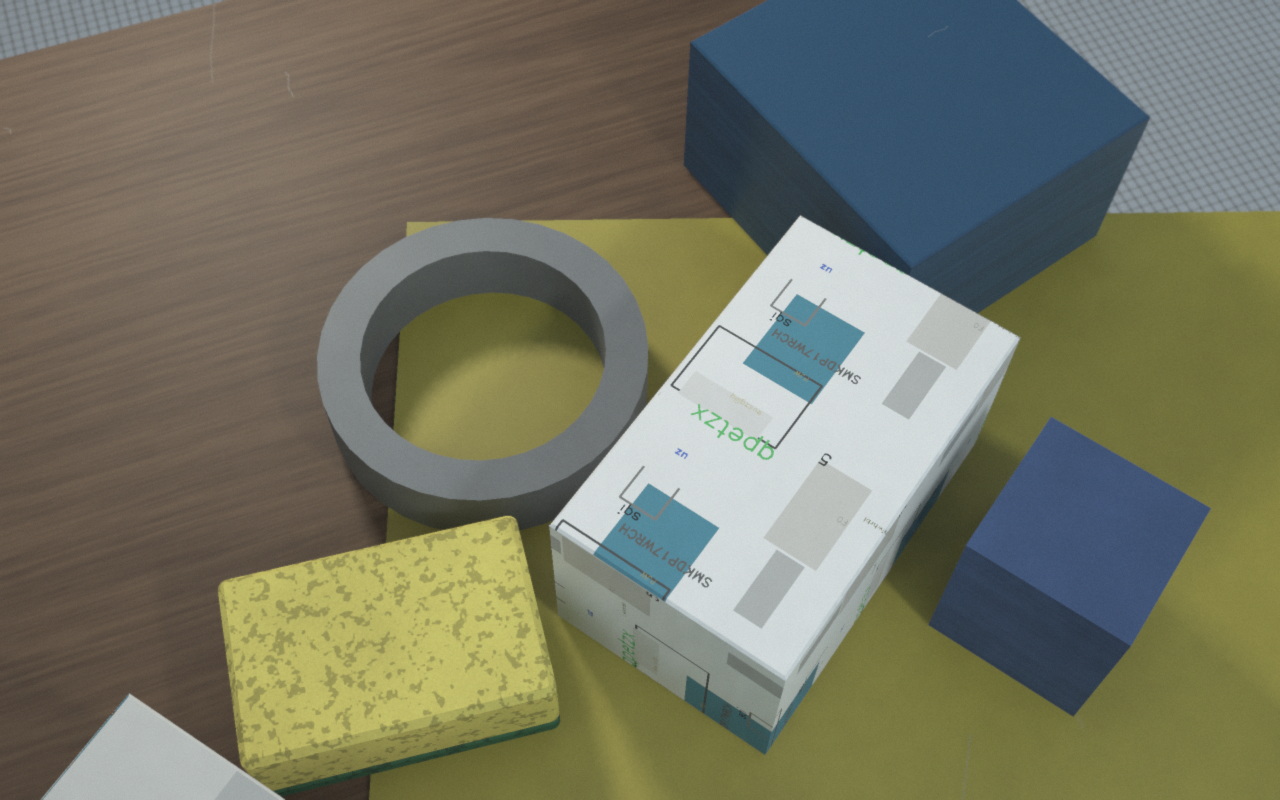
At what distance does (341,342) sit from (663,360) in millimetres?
104

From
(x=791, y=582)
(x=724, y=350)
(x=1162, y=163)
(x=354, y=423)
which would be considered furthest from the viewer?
(x=1162, y=163)

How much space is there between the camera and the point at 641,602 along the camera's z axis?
1.305 feet

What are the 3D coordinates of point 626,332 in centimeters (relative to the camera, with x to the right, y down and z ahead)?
(-0.4, -2.1, 47.3)

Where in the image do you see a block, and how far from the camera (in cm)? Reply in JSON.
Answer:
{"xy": [1067, 566], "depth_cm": 39.9}

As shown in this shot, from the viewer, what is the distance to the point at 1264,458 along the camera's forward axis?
481mm

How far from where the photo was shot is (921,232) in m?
0.45

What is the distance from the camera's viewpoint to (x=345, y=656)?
16.22 inches

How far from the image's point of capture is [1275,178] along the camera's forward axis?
57.61 inches

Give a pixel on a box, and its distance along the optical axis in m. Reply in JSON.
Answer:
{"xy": [777, 479], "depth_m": 0.403}

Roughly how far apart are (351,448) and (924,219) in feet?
0.60

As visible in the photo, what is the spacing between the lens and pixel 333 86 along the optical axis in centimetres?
55.5

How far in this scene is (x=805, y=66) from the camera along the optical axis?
476 mm

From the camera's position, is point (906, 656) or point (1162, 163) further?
point (1162, 163)

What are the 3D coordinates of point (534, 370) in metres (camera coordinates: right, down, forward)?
(-0.034, -0.010, 0.494)

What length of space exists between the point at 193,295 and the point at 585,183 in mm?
139

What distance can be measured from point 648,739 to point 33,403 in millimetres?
226

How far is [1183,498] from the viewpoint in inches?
16.11

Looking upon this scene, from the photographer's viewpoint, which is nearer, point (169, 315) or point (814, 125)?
point (814, 125)
